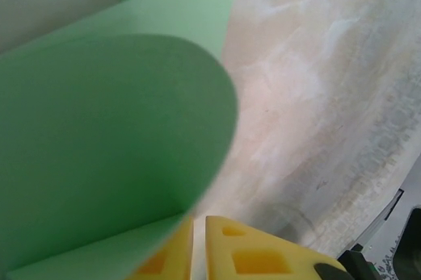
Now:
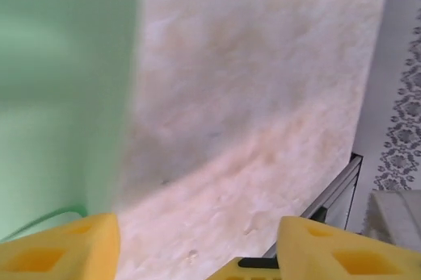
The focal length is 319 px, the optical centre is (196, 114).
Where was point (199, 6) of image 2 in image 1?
[387, 4]
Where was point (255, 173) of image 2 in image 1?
[332, 222]
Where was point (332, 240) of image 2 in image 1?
on the gripper
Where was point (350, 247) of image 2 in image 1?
on the gripper
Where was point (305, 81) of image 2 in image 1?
[411, 116]
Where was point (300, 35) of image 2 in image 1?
out of view
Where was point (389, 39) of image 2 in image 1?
out of view
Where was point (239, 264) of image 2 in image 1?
moved
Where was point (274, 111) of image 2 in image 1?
[376, 151]
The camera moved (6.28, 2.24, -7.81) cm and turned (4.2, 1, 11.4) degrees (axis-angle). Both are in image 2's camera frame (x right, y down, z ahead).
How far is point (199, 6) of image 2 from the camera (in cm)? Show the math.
In image 1: (387, 4)
Lens distortion: small
Without the rotation = (387, 4) rotated by (-4.2, -1, -11.4) degrees = (353, -3)
Shift in x = 353 − 199 = 154 px
Pixels from centre = 353 − 196 = 157 px
Depth = (focal length × move right − pixels from centre × move ahead) / shift = (319 × 6.28 − 157 × (-7.81)) / 154 = (2003.32 − (-1226.17)) / 154 = 3229.49 / 154 = 21.0 cm
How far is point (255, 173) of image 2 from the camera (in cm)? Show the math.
In image 1: (332, 222)
Lens distortion: small
Without the rotation = (332, 222) rotated by (-4.2, -1, -11.4) degrees = (350, 218)
Shift in x = 350 − 255 = 95 px
Pixels from centre = 350 − 196 = 154 px
Depth = (focal length × move right − pixels from centre × move ahead) / shift = (319 × 6.28 − 154 × (-7.81)) / 95 = (2003.32 − (-1202.74)) / 95 = 3206.06 / 95 = 33.7 cm
